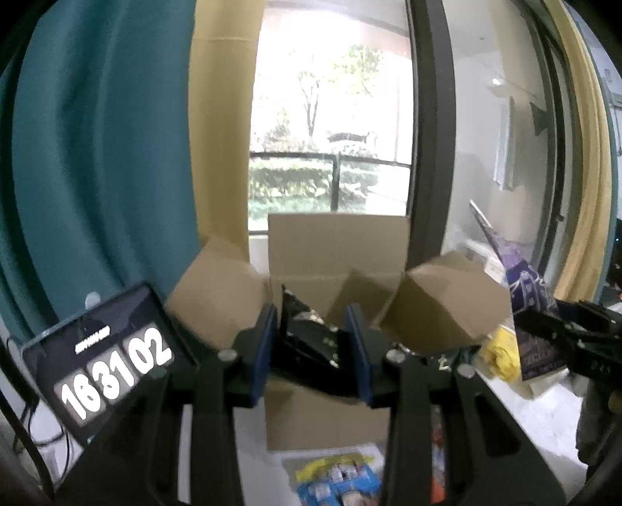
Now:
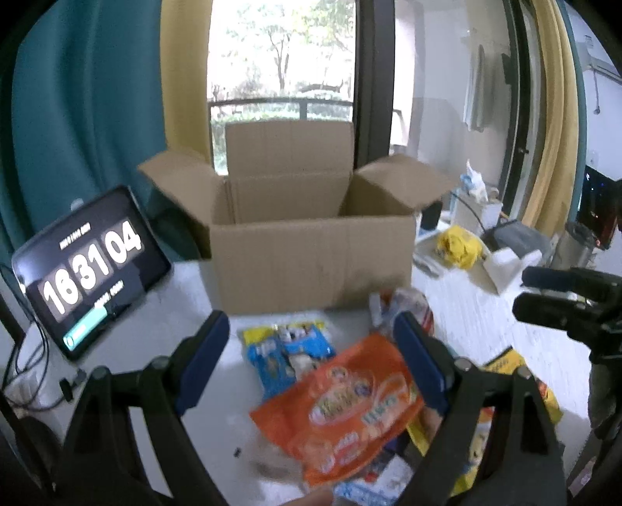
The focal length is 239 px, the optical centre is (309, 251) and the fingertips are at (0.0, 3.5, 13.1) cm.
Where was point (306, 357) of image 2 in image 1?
[357, 495]
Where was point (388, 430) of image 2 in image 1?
out of view
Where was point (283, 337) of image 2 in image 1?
[335, 478]
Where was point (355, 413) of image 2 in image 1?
out of view
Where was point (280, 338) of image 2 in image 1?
[332, 479]
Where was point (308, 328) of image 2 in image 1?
[359, 467]
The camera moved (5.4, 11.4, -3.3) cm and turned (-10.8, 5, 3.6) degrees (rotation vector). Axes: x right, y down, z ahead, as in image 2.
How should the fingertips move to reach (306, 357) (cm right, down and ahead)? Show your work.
In image 1: (357, 495)
Lens distortion: too large to triangulate
Depth by eye ≈ 23.3 cm
Right of the camera ≈ -0.3 cm
Down from the camera ≈ 11.2 cm
From the fingertips = (right, down, depth) - fingertips = (-0.3, 11.2, 23.3) - (0.0, 3.5, 13.1) = (-0.3, 7.7, 10.2) cm
Is that point where the fingertips would close? no
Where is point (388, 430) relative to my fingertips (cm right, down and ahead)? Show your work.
In image 1: out of view, so can't triangulate
Depth by eye ≈ 13.9 cm
Right of the camera ≈ 6.2 cm
Down from the camera ≈ 13.9 cm
From the fingertips = (right, down, depth) - fingertips = (6.2, 13.9, 13.9) - (0.0, 3.5, 13.1) = (6.2, 10.4, 0.8) cm
Is that point where the fingertips would close? no
